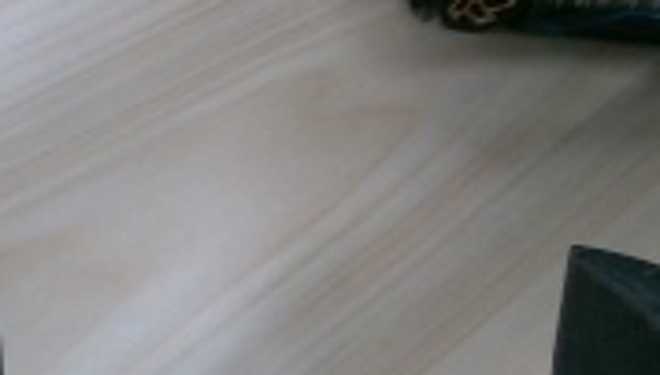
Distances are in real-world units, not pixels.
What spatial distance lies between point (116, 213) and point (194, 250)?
0.061 ft

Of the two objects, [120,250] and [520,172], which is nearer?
[120,250]

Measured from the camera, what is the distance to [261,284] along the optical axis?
16.5cm

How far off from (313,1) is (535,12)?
0.181 ft

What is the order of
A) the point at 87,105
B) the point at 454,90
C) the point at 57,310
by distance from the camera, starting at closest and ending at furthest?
the point at 57,310 < the point at 87,105 < the point at 454,90

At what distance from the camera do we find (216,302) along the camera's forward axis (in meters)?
0.161

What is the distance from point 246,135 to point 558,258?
0.074 meters

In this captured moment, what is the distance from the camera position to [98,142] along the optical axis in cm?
17.6

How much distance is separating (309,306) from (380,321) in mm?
15

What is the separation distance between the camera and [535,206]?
0.191 m

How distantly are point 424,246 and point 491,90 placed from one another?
0.051 m

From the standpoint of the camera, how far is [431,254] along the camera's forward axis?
178mm

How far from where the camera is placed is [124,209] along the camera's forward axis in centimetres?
16.8

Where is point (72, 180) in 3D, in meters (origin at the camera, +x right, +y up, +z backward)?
(-0.056, 0.002, -0.169)

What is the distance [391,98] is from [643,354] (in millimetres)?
129

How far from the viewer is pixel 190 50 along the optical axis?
7.75 inches

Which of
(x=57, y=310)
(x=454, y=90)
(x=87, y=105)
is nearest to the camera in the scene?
(x=57, y=310)

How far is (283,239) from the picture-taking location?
0.566ft

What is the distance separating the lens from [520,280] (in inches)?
7.07

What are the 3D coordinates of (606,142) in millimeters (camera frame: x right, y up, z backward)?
(65, 10, -206)

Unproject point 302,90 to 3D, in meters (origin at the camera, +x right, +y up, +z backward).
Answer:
(-0.007, 0.023, -0.197)

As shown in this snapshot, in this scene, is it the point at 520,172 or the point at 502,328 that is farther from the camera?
the point at 520,172
